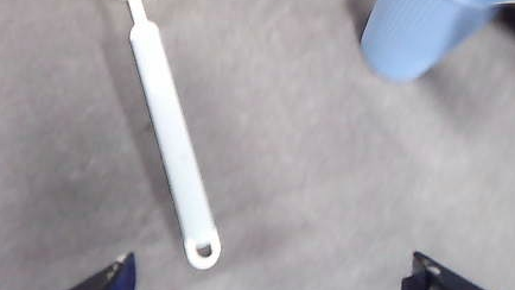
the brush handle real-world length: 174 mm.
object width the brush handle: 19 mm.
